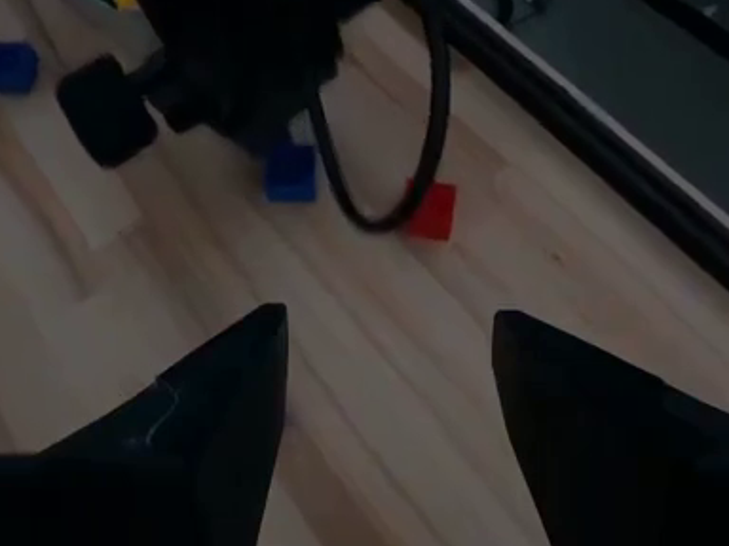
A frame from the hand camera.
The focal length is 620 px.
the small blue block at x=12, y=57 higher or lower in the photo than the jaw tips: higher
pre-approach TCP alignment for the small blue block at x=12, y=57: left: 253 millimeters, up: 13 millimeters
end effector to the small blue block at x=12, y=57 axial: 371 millimeters
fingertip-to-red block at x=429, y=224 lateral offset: right: 45 millimeters
